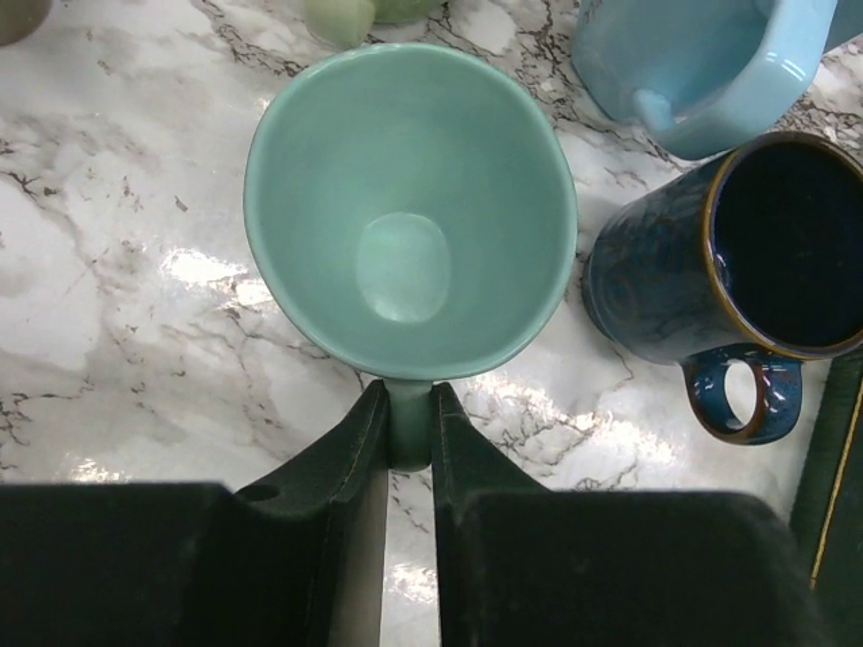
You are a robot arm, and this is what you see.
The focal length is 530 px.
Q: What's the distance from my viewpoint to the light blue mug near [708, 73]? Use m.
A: 0.160 m
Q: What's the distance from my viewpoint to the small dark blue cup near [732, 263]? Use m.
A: 0.196 m
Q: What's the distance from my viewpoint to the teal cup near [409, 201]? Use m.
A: 0.187 m
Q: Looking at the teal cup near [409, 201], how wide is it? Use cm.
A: 8.6 cm
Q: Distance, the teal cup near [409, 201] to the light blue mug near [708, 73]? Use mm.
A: 102 mm
